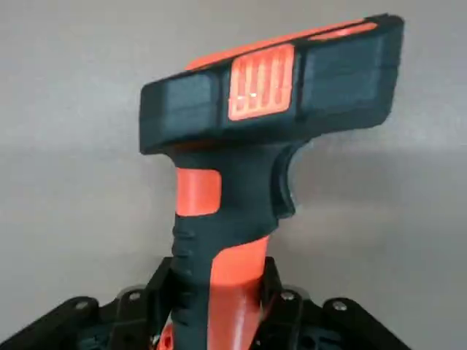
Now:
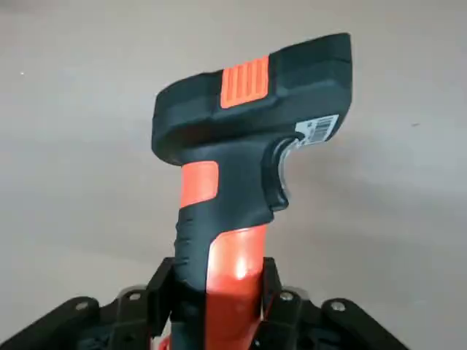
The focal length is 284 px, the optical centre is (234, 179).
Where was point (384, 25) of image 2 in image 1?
out of view
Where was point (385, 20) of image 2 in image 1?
out of view
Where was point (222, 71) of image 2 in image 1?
moved
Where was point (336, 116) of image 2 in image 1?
moved
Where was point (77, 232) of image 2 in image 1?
hidden
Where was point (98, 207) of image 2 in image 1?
[79, 277]
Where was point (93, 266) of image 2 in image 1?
out of view
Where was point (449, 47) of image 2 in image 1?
out of view
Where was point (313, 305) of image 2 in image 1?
on the gripper
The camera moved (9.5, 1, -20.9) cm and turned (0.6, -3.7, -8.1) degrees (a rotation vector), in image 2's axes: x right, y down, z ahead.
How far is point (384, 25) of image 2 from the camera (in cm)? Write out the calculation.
In image 1: out of view, so can't triangulate
Depth by eye ~ 32.9 cm
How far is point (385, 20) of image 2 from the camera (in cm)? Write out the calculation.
In image 1: out of view, so can't triangulate
Depth by eye ~ 32.8 cm
